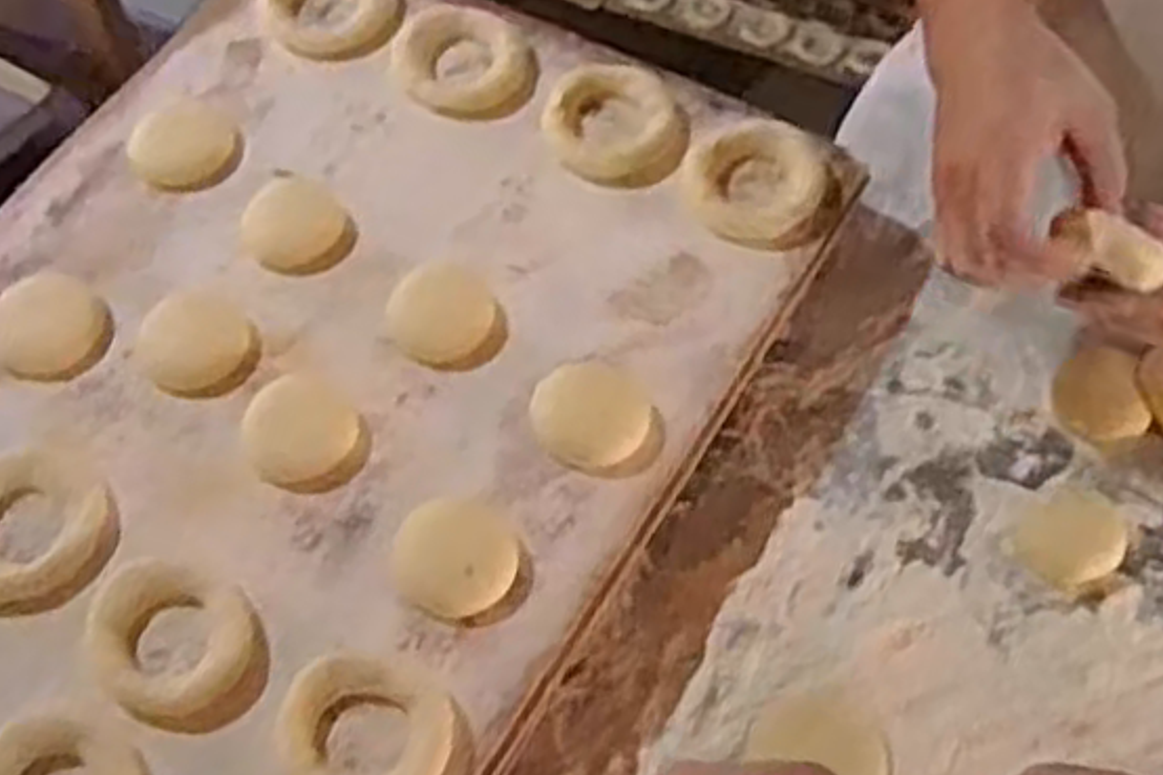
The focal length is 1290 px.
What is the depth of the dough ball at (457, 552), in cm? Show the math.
Edges: (389, 560), (524, 560)
Physical span: about 6.5 cm
Span in the image = 524 - 389 = 135 px
Depth = focal length * physical span / span in the image = 1290 * 6.5 / 135 = 62.1 cm
